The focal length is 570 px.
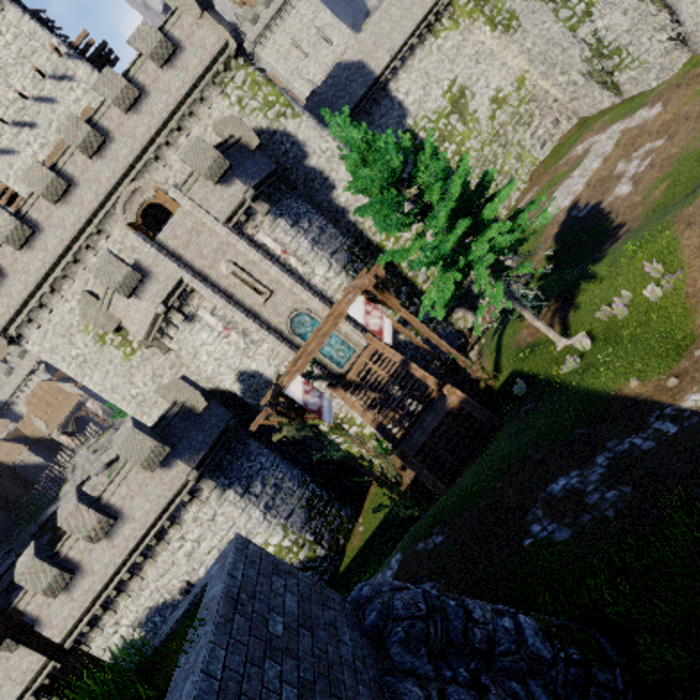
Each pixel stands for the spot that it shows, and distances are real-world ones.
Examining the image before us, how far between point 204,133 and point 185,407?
606 inches

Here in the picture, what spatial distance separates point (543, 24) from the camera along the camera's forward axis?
125 ft

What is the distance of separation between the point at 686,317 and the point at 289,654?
14.8m

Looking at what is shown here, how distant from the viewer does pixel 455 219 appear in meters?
20.0

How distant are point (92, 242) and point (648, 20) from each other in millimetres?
32829

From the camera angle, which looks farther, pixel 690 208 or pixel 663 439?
pixel 690 208

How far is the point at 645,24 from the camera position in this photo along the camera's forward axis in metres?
31.9

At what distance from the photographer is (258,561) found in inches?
275

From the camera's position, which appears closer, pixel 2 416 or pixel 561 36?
pixel 561 36

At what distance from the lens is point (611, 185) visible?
1135 inches

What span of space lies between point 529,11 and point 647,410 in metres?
34.3

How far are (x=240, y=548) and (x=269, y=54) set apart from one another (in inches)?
3104

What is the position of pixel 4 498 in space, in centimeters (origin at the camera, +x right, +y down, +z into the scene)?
(-3806, 1698, 6876)

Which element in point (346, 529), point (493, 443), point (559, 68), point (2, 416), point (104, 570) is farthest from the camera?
point (2, 416)

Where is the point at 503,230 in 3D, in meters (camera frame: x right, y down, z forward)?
(4.98, -3.79, 18.20)

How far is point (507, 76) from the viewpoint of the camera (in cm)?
4309

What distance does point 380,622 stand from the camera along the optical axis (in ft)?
23.4

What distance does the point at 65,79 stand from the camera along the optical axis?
43274 millimetres

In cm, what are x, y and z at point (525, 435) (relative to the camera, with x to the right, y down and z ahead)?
(512, 251, 1595)

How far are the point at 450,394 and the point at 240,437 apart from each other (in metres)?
12.5

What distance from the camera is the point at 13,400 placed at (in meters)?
85.8

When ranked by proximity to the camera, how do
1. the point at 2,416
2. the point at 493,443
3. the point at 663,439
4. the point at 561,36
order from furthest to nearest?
the point at 2,416, the point at 561,36, the point at 493,443, the point at 663,439

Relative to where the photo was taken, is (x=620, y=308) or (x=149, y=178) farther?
(x=149, y=178)
